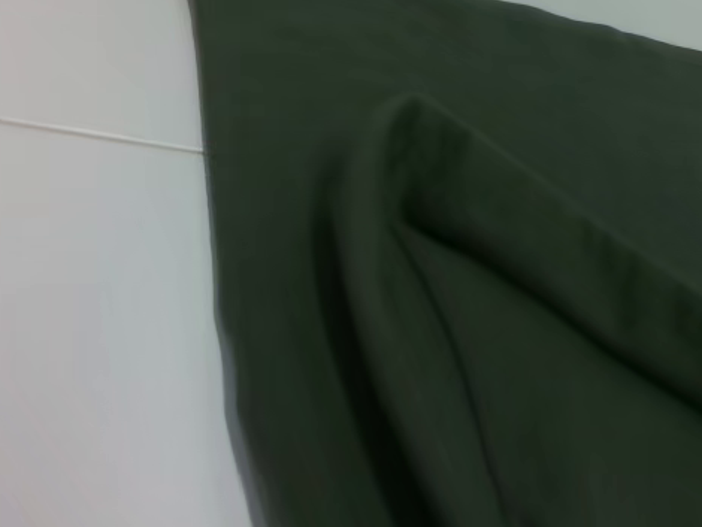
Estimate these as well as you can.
In terms of distance to the camera, between the surface at column 323, row 278 and the surface at column 383, row 468 the larger belongs to the surface at column 323, row 278.
In terms of distance to the camera, between the surface at column 656, row 63 and the surface at column 324, row 373 the larger belongs to the surface at column 656, row 63.
The distance separating the surface at column 118, row 199 and the surface at column 383, row 468 is roughly 4.5 inches.
The surface at column 323, row 278 and the surface at column 324, row 373 sit about 1.5 inches from each other.
The distance between the lens and the surface at column 142, row 250 is 10.4 inches.
The depth at the surface at column 118, row 199 is 10.9 inches.
